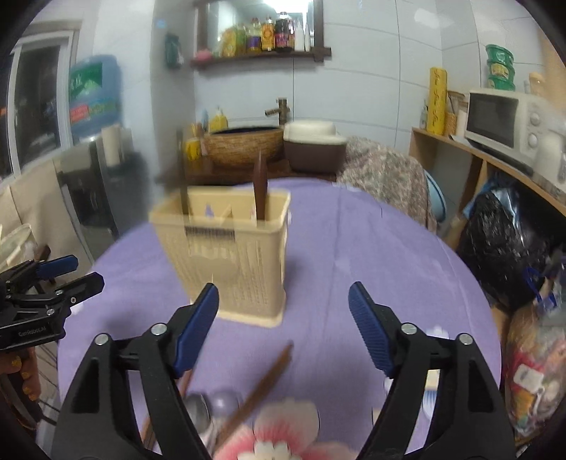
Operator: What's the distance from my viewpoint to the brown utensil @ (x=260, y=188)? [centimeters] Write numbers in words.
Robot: Twenty-two centimetres
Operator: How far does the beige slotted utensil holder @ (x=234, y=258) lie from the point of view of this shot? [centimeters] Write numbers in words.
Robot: Twenty centimetres
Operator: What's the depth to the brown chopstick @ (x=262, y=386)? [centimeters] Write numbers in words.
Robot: Eighteen centimetres
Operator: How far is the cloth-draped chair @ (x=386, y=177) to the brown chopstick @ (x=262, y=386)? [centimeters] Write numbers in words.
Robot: Seventy-three centimetres
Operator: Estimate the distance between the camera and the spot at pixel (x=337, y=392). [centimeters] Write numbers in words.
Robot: Eighteen centimetres
